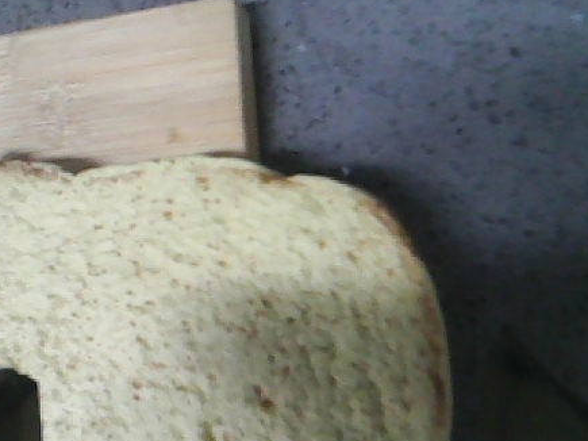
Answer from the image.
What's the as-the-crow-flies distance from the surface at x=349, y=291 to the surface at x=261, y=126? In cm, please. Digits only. 7.0
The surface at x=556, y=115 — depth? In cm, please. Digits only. 19.9
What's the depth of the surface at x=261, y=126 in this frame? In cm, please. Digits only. 21.4
